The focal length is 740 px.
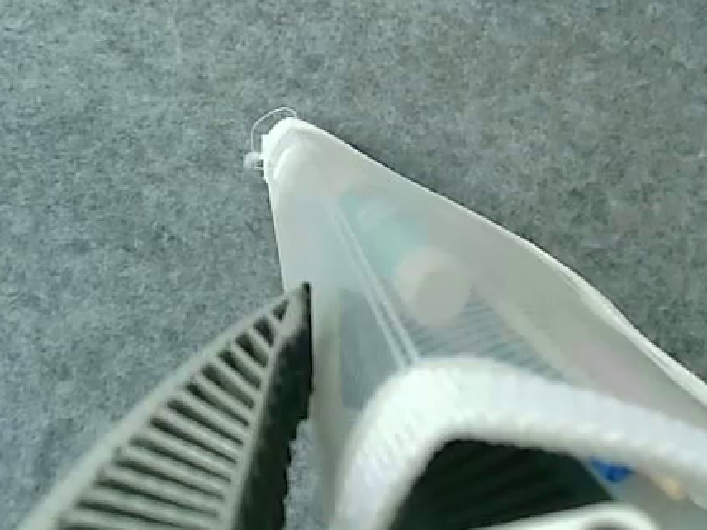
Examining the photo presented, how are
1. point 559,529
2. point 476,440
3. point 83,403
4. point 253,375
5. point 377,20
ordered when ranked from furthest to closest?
1. point 377,20
2. point 83,403
3. point 253,375
4. point 476,440
5. point 559,529

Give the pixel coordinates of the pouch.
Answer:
(534,324)

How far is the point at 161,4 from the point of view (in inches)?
13.02

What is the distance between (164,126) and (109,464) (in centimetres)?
24.3

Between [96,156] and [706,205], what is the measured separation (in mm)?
263

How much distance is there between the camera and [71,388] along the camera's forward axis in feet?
0.96

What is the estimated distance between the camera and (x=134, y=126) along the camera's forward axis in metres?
0.32

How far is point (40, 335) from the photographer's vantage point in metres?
0.30

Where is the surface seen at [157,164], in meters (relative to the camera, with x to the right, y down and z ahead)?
(-0.081, -0.042, 0.314)

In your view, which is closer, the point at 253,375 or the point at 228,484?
the point at 228,484

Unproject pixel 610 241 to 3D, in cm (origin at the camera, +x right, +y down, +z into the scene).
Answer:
(11.1, -1.0, 31.7)

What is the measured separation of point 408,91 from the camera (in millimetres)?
327

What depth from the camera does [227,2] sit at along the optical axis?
332mm

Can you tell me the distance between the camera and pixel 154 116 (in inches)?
12.55

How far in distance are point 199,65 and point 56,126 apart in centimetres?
6.3

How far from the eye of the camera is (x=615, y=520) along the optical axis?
0.08 m

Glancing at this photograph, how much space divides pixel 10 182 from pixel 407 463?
0.27 meters

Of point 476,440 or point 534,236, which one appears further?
point 534,236
